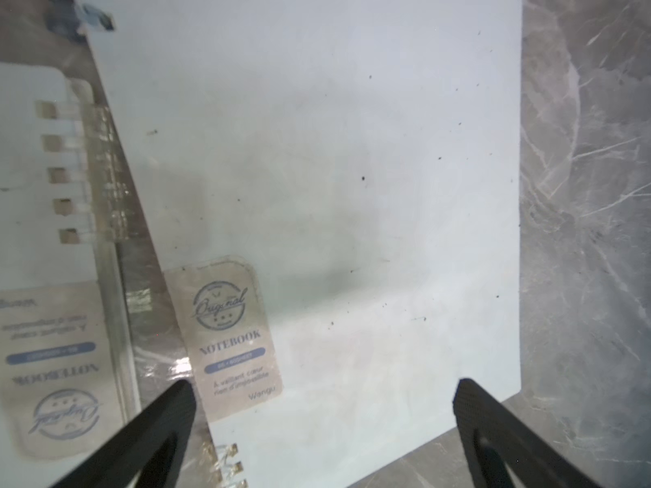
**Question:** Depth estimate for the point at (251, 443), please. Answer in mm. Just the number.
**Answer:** 137

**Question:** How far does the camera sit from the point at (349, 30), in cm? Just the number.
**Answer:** 11.6

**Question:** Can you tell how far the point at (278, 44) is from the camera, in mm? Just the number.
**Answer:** 109

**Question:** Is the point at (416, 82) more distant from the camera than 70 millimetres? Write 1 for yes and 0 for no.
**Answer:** 1

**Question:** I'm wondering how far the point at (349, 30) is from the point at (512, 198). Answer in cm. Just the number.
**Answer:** 12.1

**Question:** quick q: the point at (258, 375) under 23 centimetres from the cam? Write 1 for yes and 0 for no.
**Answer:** 1

